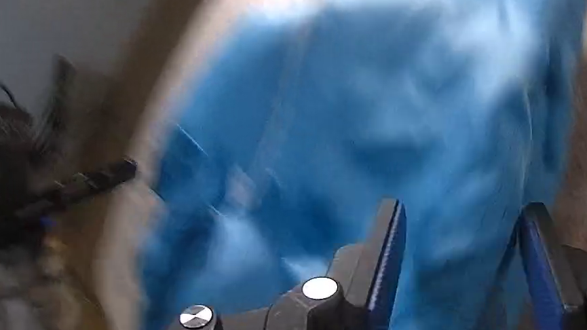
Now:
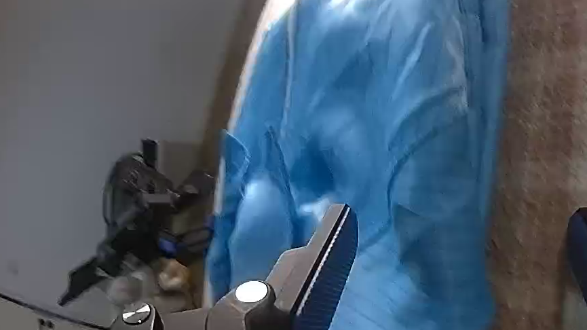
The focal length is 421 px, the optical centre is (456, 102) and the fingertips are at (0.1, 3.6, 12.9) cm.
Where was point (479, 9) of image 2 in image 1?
[546, 127]
